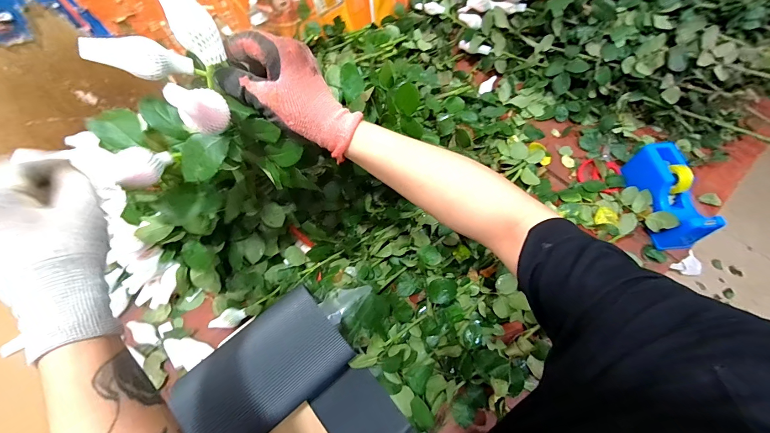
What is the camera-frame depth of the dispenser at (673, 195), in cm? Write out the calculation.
Edge pixels: (638, 151), (696, 242)
True size parallel to the image plane ≈ 21.9 cm
Size in pixels = √((696 - 638)² + (242 - 151)²) = 108 px
Focal length ≈ 330 px
Depth = focal length × true size / size in pixels = 330 × 21.9 / 108 = 66.9 cm
